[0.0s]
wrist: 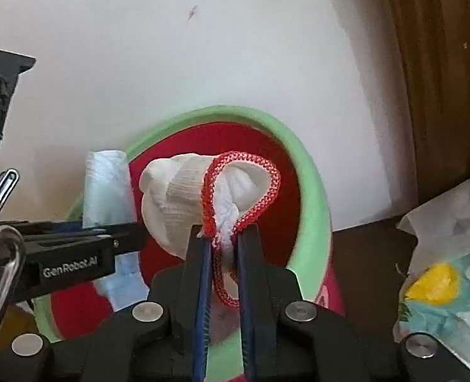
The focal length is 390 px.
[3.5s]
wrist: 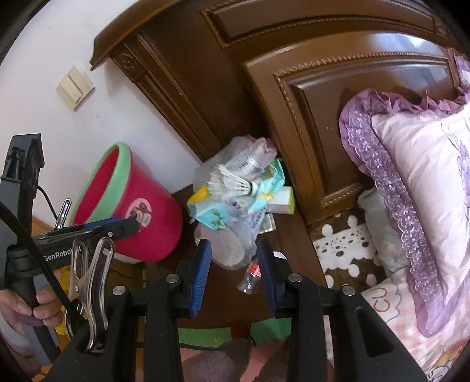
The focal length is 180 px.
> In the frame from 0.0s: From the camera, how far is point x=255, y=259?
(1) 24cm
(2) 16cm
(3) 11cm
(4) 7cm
3
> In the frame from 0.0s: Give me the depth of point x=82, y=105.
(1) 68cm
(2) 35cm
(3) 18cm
2
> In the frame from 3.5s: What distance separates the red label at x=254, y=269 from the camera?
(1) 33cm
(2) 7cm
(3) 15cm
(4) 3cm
1
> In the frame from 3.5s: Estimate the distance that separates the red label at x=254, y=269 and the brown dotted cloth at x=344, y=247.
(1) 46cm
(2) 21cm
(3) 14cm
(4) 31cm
2
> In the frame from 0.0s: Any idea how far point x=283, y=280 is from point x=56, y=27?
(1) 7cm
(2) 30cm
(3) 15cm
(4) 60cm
2
